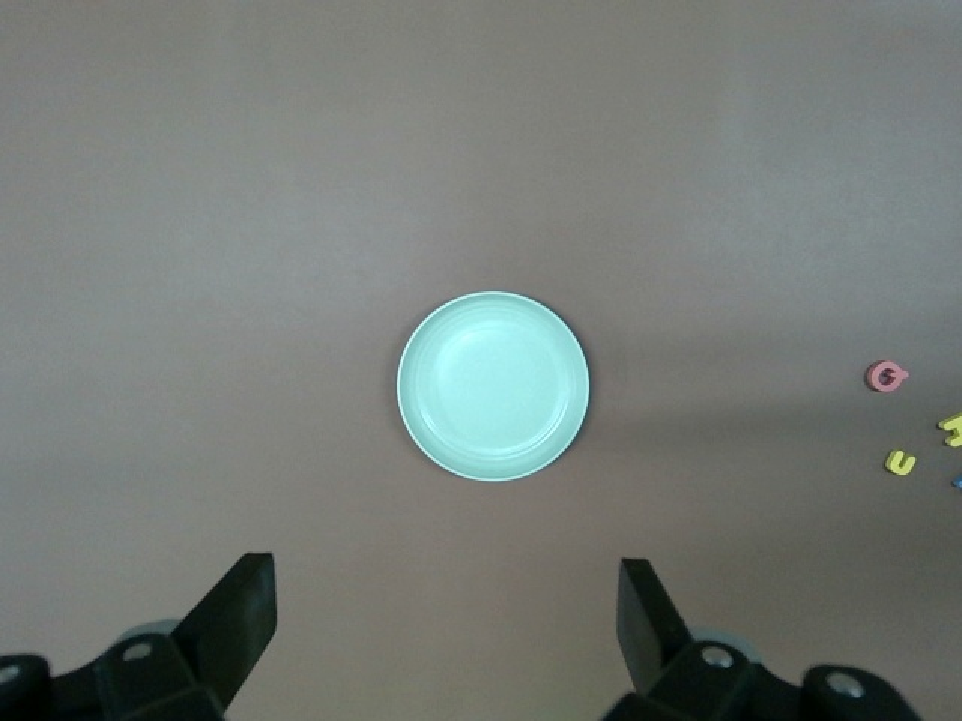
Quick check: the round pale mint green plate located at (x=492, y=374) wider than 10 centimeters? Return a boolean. true
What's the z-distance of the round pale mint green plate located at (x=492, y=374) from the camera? 24.7 inches
